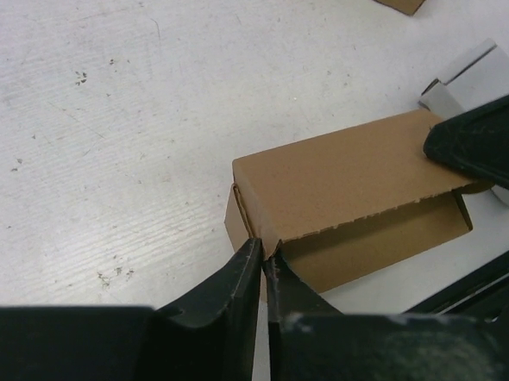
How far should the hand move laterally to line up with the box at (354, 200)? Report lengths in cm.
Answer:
3.6 to the right
